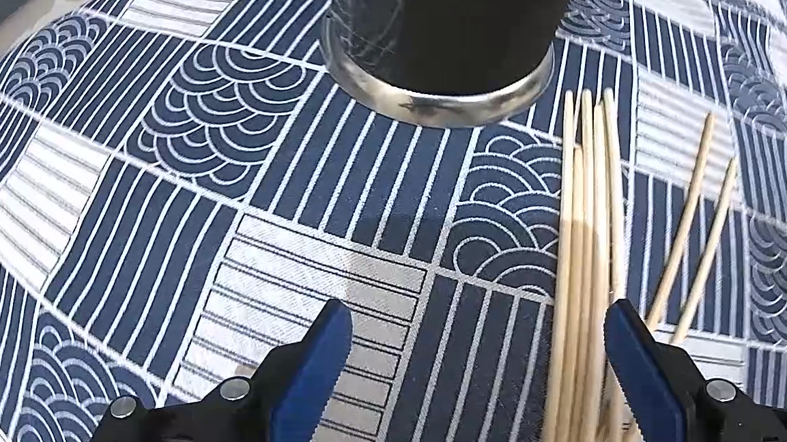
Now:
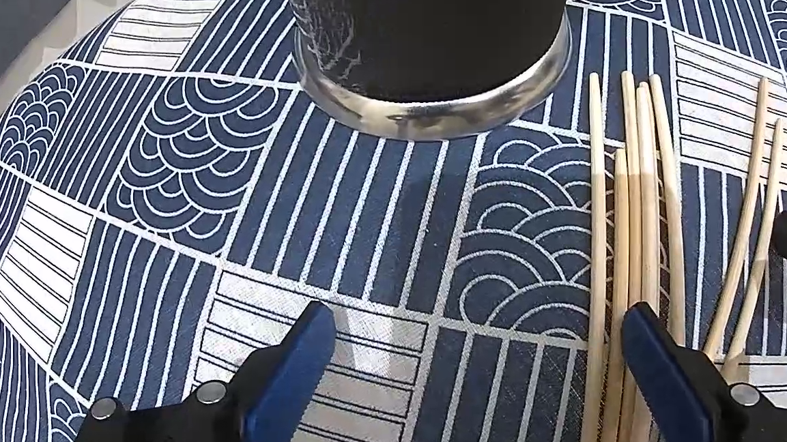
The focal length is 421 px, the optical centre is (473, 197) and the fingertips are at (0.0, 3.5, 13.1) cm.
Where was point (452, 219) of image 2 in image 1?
[451, 191]
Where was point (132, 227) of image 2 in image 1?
[152, 169]
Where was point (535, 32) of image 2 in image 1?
[531, 51]
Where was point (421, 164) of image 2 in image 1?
[427, 144]
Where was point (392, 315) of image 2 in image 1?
[397, 261]
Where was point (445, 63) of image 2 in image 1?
[459, 66]
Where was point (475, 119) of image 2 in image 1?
[473, 115]
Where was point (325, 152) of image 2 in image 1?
[345, 125]
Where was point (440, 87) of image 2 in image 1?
[451, 84]
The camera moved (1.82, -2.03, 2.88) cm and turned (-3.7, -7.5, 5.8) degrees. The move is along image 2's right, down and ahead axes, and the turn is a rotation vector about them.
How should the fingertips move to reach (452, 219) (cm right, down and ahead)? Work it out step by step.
Same point in image 1: (451, 191)
Lens distortion: small
Corrected for the turn = (451, 191) rotated by (3.7, 7.5, -5.8) degrees = (504, 163)
Parallax in y = 163 − 219 = -56 px
Pixels from centre = 163 − 197 = -34 px
Depth = (focal length × move down − pixels from centre × move ahead) / parallax = (421 × (-2.03) − (-34) × 2.88) / (-56) = (-854.63 − (-97.92)) / (-56) = -756.71 / (-56) = 13.5 cm
Right of the camera = (x − centre x) × depth / focal length = (452 − 473) × 13.5 / 421 = -0.7 cm
Down from the camera = (y − centre y) × depth / focal length = (219 − 197) × 13.5 / 421 = 0.7 cm
From the fingertips = (right, down, depth) − fingertips = (-0.7, 0.7, 13.5) − (0.0, 3.5, 13.1) = (-0.7, -2.8, 0.4) cm
Between the fingers? no
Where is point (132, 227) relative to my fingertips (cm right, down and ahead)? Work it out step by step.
Same point in image 1: (152, 169)
Lens distortion: too large to triangulate
Depth by eye ≈ 12.4 cm
Right of the camera ≈ -13.4 cm
Down from the camera ≈ 1.2 cm
From the fingertips = (right, down, depth) − fingertips = (-13.4, 1.2, 12.4) − (0.0, 3.5, 13.1) = (-13.4, -2.3, -0.7) cm
Between the fingers? no
